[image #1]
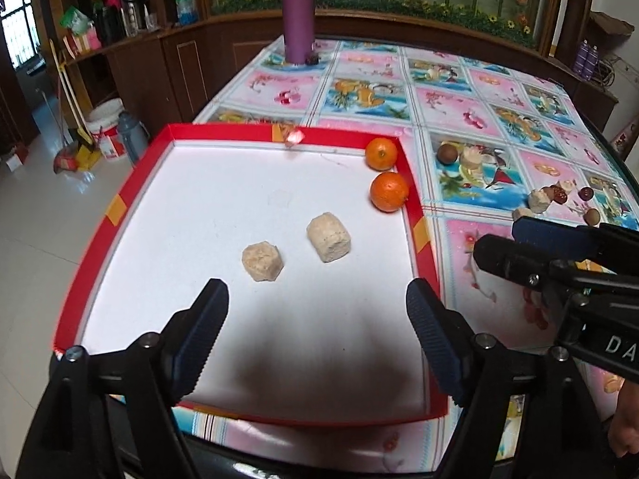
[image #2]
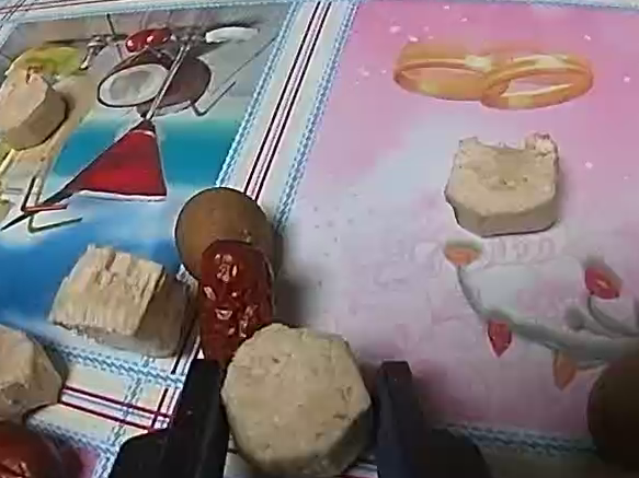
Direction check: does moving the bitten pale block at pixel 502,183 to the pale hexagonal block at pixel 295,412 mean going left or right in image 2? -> left
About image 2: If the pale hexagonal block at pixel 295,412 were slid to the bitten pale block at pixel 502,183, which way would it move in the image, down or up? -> up
